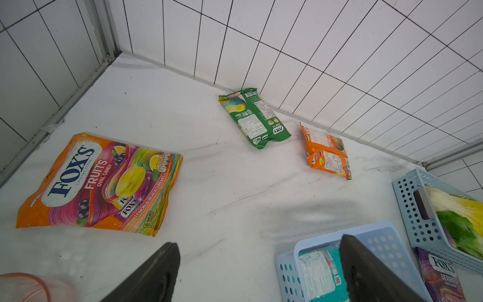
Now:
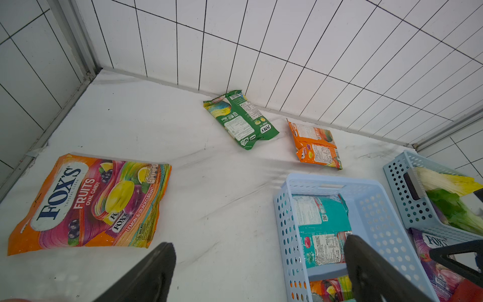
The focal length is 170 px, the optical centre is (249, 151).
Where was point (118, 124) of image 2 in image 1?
[133, 109]
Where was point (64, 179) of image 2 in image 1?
[77, 158]
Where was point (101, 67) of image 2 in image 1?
[121, 50]
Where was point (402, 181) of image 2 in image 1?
[411, 199]
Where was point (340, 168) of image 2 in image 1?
[350, 178]
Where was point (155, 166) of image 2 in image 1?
[167, 155]
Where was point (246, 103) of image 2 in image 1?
[260, 102]
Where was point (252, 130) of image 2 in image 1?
[265, 130]
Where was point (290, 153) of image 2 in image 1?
[300, 157]
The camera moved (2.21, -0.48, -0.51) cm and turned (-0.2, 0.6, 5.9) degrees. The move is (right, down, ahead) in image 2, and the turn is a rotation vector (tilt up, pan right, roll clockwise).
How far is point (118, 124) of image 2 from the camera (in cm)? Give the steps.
In image 1: (133, 109)
Lens distortion: small
Corrected for the turn = (133, 109) rotated by (0.2, -0.6, -5.9) degrees = (127, 120)
Disparity in x = 127 - 118 = 9 px, too small to triangulate
Depth by eye ≈ 34.9 cm
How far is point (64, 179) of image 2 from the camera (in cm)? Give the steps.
In image 1: (77, 158)
Lens distortion: small
Corrected for the turn = (77, 158) rotated by (0.2, -0.6, -5.9) degrees = (75, 175)
Disparity in x = 75 - 64 = 11 px
Pixels from centre = 75 - 249 = -174 px
Depth = (focal length × move right - pixels from centre × move ahead) / disparity = (170 × 2.21 - (-174) × (-0.51)) / 11 = (375.7 - 88.74) / 11 = 286.96 / 11 = 26.1 cm
